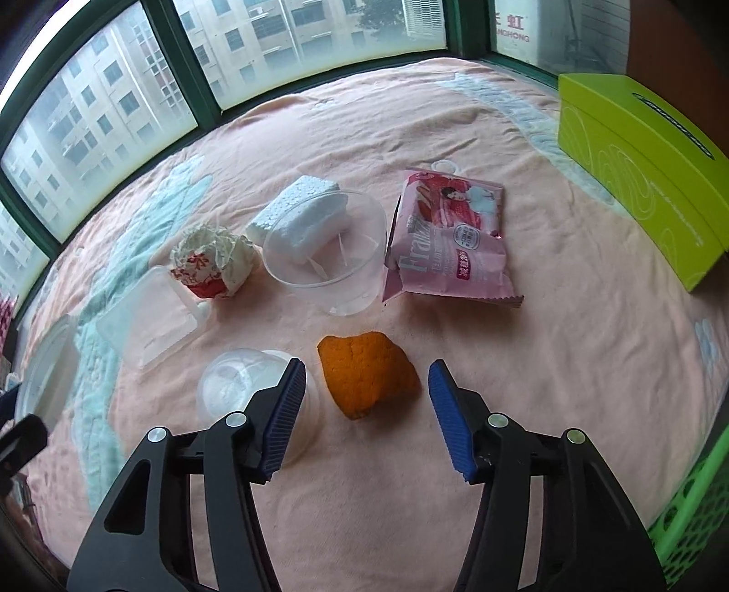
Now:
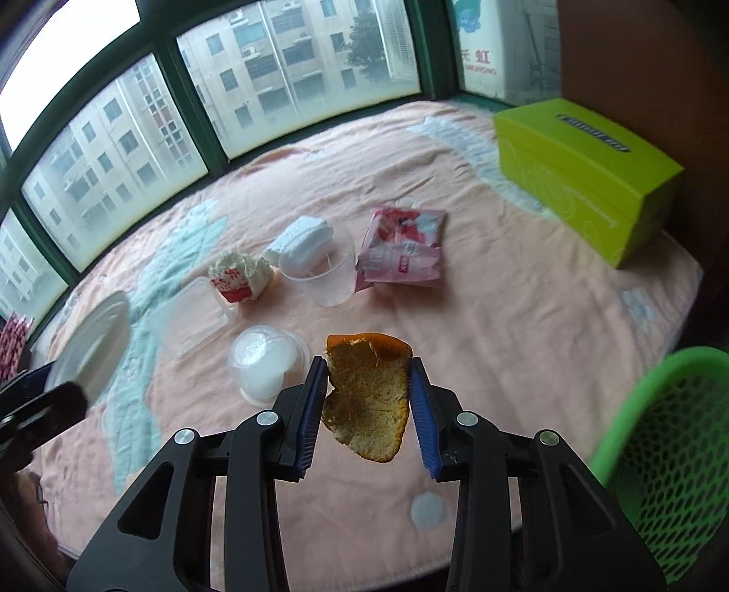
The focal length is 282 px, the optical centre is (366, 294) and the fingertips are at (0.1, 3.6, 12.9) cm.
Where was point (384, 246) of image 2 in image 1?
[430, 231]
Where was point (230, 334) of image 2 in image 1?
[200, 344]
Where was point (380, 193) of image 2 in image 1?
[409, 152]
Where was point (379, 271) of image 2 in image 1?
[425, 273]
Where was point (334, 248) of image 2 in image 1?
[349, 224]
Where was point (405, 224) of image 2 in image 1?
[453, 198]
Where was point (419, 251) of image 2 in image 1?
[478, 242]
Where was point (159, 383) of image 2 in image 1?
[122, 398]
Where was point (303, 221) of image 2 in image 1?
[304, 183]
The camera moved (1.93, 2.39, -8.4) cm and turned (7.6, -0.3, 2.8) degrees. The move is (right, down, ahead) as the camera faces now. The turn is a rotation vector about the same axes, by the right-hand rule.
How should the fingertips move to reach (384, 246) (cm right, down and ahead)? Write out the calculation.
Same point in image 1: (430, 231)
Lens distortion: small
Without the rotation = (430, 231) rotated by (-7.6, 0.3, -2.8) degrees = (428, 266)
Parallax in x = 428 − 384 = 44 px
Pixels from centre = 428 − 366 = 62 px
Depth = (focal length × move right − pixels from centre × move ahead) ÷ parallax = (282 × 1.93 − 62 × (-8.4)) ÷ 44 = (544.26 − (-520.8)) ÷ 44 = 1065.06 ÷ 44 = 24.2 cm
Right of the camera = (x − centre x) × depth ÷ focal length = (384 − 366) × 24.2 ÷ 282 = 1.5 cm
Down from the camera = (y − centre y) × depth ÷ focal length = (246 − 294) × 24.2 ÷ 282 = -4.1 cm
Offset = (right, down, depth) − fingertips = (1.5, -4.1, 24.2) − (0.1, 3.6, 12.9) = (1.4, -7.7, 11.3) cm
Between the fingers? no
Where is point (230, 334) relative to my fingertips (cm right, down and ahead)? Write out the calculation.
Same point in image 1: (200, 344)
Lens distortion: significant, but it mostly cancels in the depth
Without the rotation = (200, 344) rotated by (-7.6, 0.3, -2.8) degrees = (200, 392)
Parallax in y = 392 − 334 = 58 px
Pixels from centre = 392 − 294 = 98 px
Depth = (focal length × move down − pixels from centre × move ahead) ÷ parallax = (282 × 2.39 − 98 × (-8.4)) ÷ 58 = (673.98 − (-823.2)) ÷ 58 = 1497.18 ÷ 58 = 25.8 cm
Right of the camera ≈ -13.7 cm
Down from the camera ≈ 4.1 cm
Offset = (right, down, depth) − fingertips = (-13.7, 4.1, 25.8) − (0.1, 3.6, 12.9) = (-13.8, 0.5, 12.9) cm
Between the fingers? no
